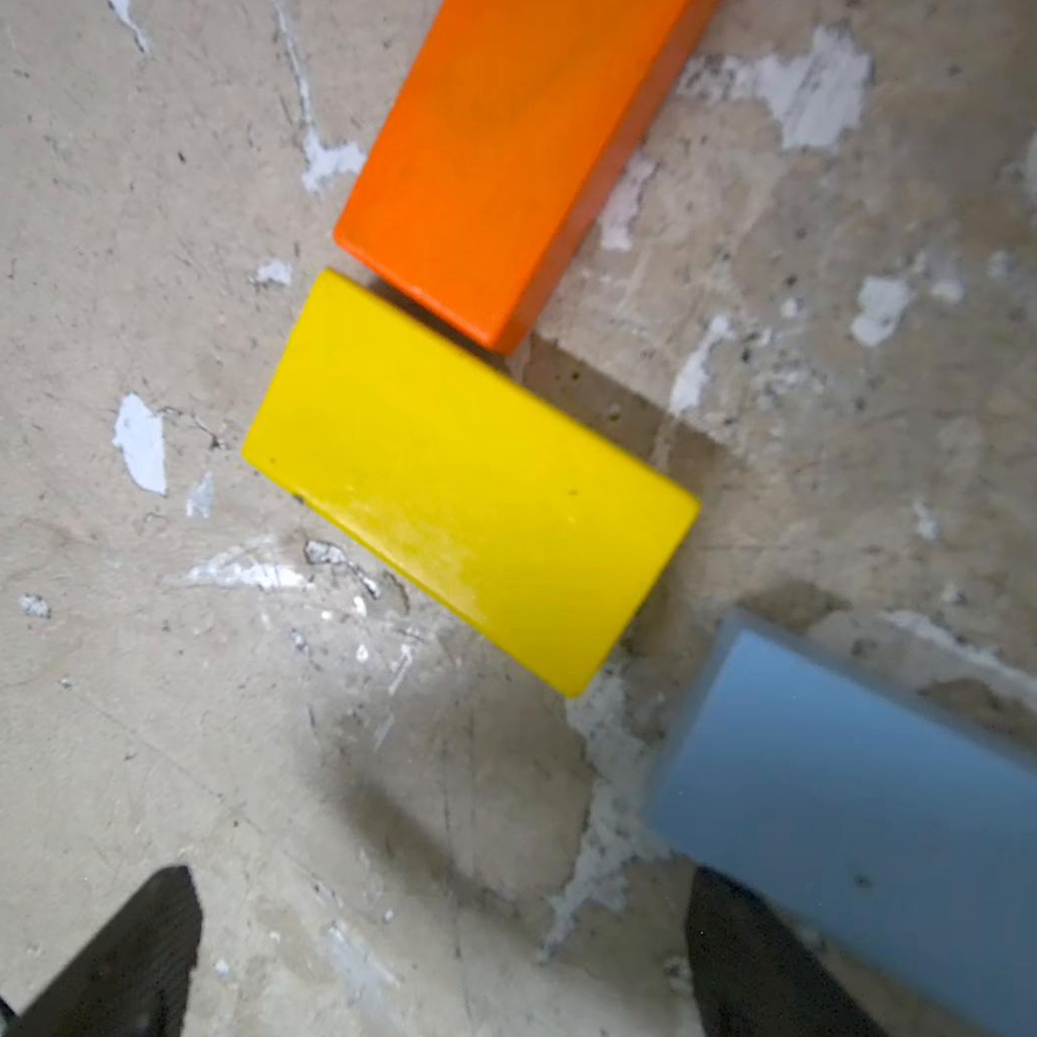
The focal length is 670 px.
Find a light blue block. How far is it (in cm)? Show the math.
Position in the image: (973, 859)
Endpoints: (904, 983), (1035, 757)
Size in pixels = sqrt((1035 - 904)^2 + (983 - 757)^2) = 261 px
Physical size: about 2.9 cm
Depth = focal length * physical size / size in pixels = 670 * 2.9 / 261 = 7.4 cm
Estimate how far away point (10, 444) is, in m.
0.137
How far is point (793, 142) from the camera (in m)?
0.088
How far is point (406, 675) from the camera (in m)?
0.114
